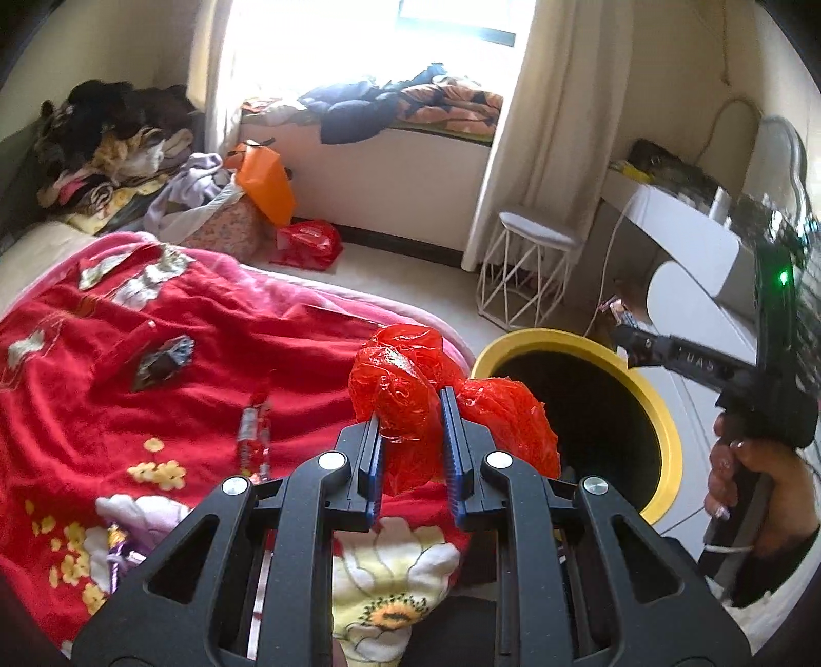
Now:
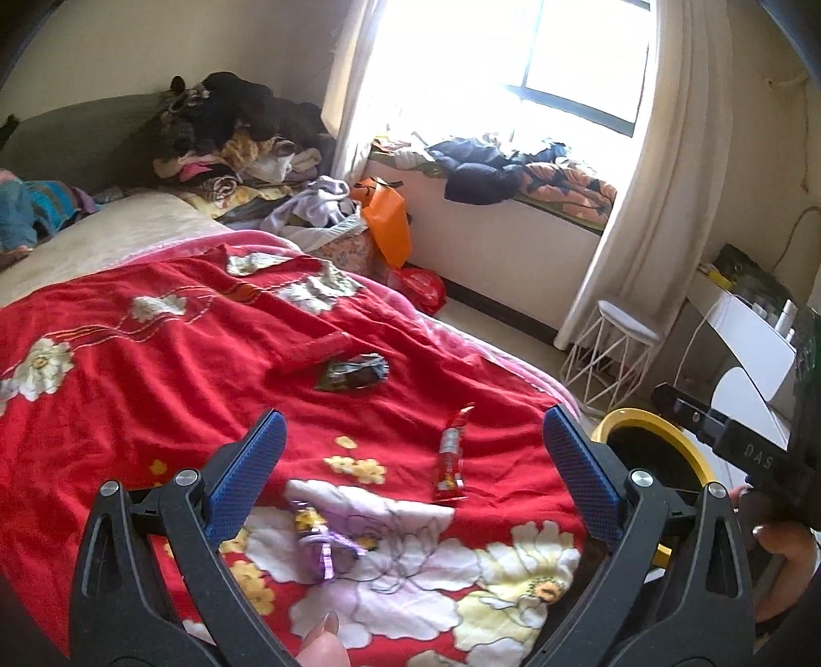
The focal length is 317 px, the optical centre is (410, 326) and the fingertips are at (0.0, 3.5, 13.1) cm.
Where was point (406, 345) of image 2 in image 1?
[216, 314]
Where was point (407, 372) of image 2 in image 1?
[218, 347]
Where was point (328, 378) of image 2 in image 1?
[139, 376]
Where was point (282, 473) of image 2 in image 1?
[93, 492]
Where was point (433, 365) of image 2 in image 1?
[241, 331]
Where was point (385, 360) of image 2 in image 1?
[191, 339]
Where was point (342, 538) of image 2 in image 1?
[138, 556]
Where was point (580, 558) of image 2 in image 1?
[459, 555]
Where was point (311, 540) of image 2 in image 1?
[107, 560]
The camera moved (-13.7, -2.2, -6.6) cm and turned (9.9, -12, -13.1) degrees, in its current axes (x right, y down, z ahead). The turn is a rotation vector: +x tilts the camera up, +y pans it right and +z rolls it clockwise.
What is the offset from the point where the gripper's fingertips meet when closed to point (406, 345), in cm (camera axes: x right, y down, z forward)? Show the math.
Same point in image 1: (216, 314)
Lens distortion: too large to triangulate
Depth ~ 40.0 cm
Right of the camera = (x - centre x) * depth / focal length = (406 - 410) * 40.0 / 317 = -0.5 cm
Down from the camera = (y - centre y) * depth / focal length = (345 - 326) * 40.0 / 317 = 2.4 cm
Offset = (right, down, depth) - fingertips = (-0.5, 2.4, 40.0) - (0.0, 3.5, 13.1) = (-0.5, -1.1, 26.9) cm
Would the fingertips close on that exact spot? no
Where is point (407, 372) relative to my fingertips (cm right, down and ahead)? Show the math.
Same point in image 1: (218, 347)
Lens distortion: too large to triangulate
Depth ~ 37.7 cm
Right of the camera = (x - centre x) * depth / focal length = (407 - 410) * 37.7 / 317 = -0.4 cm
Down from the camera = (y - centre y) * depth / focal length = (372 - 326) * 37.7 / 317 = 5.5 cm
Offset = (right, down, depth) - fingertips = (-0.4, 5.5, 37.7) - (0.0, 3.5, 13.1) = (-0.4, 2.0, 24.6) cm
Would the fingertips close on that exact spot? no
